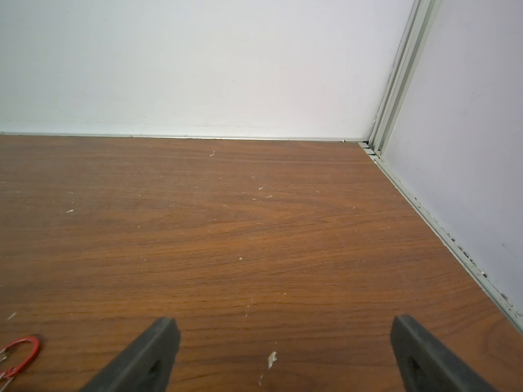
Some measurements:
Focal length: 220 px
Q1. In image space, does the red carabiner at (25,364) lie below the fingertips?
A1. Yes.

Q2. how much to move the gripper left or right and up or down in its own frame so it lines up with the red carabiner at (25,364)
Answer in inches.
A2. In the tool frame, pointing the fingers straight at the red carabiner at (25,364) calls for a shift of 7 inches to the left and 3 inches down.

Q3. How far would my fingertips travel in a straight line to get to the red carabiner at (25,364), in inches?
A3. The red carabiner at (25,364) lies roughly 8 inches from the fingertips.

